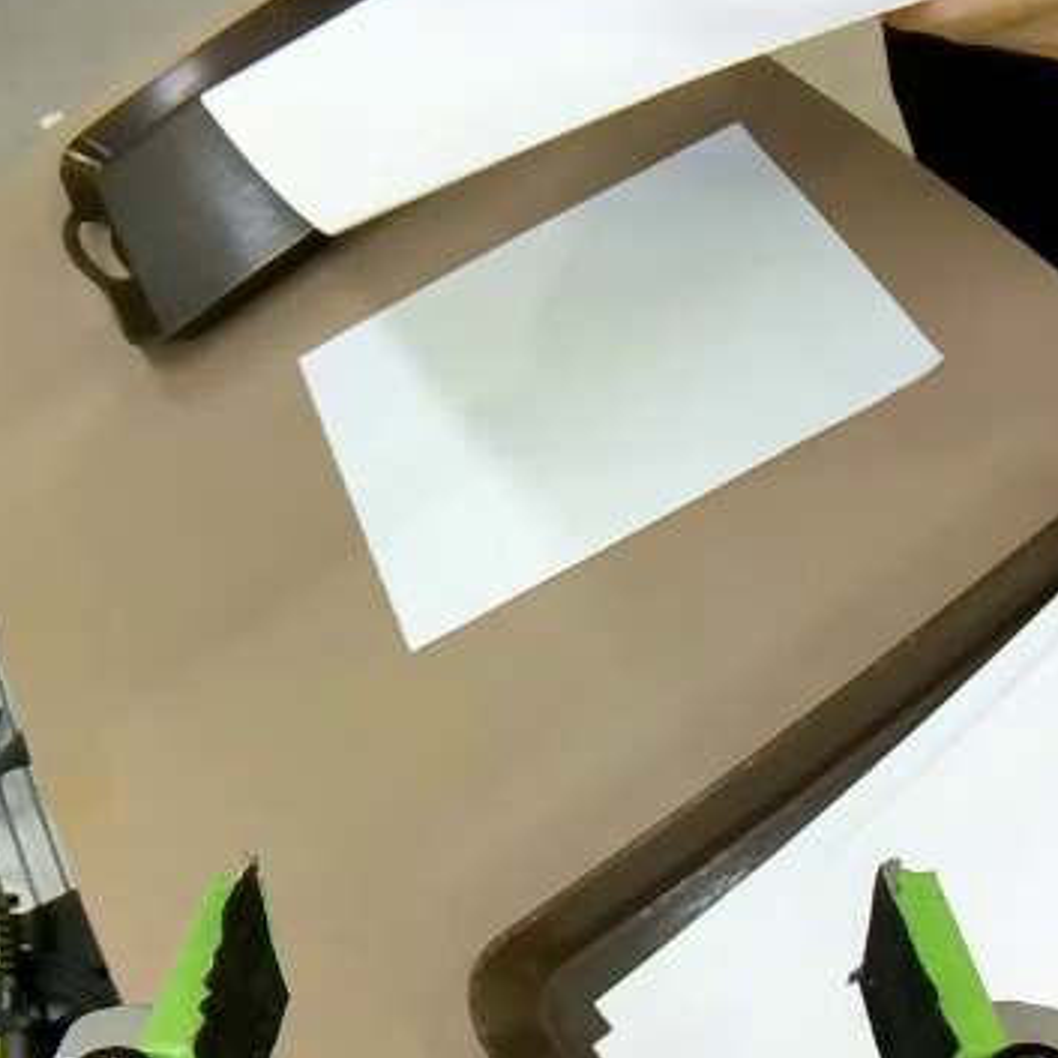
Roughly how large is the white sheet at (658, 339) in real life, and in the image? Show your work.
True span ≈ 29.2 cm
Edges: (354, 504), (839, 242)
Span in pixels = sqrt((839 - 354)^2 + (504 - 242)^2) = 551 px
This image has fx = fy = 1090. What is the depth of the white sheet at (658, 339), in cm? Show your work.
Depth = focal length * true span / span in pixels = 1090 * 29.2 / 551 = 57.8 cm
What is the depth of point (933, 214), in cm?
54.1
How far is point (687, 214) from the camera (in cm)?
58.2
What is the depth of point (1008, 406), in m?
0.484
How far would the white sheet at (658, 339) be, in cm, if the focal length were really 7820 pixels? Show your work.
Depth = focal length * true span / span in pixels = 7820 * 29.2 / 551 = 414.4 cm
